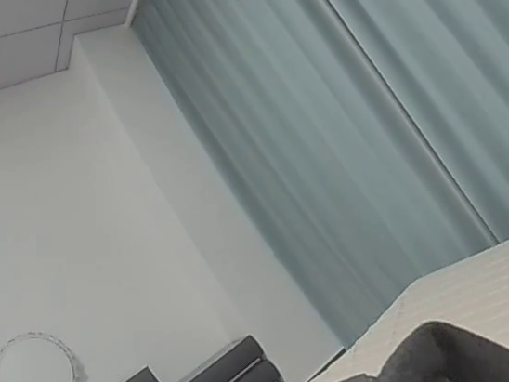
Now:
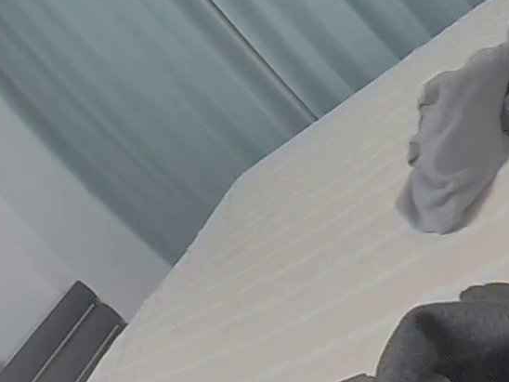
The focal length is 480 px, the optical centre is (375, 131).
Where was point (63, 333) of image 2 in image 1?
[227, 378]
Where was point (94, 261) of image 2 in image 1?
[268, 321]
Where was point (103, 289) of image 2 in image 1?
[271, 348]
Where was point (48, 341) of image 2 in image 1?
out of view
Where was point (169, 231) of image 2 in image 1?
[345, 312]
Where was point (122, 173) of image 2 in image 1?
[307, 247]
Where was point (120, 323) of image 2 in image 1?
out of view
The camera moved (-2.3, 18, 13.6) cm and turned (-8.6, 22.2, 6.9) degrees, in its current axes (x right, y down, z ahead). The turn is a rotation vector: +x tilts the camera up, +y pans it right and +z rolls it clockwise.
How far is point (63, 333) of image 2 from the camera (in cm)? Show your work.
Match in image 1: (227, 378)
Lens distortion: too large to triangulate
Depth ≈ 219.0 cm
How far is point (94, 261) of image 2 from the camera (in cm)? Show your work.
Match in image 1: (268, 321)
Lens distortion: too large to triangulate
Depth ≈ 252.2 cm
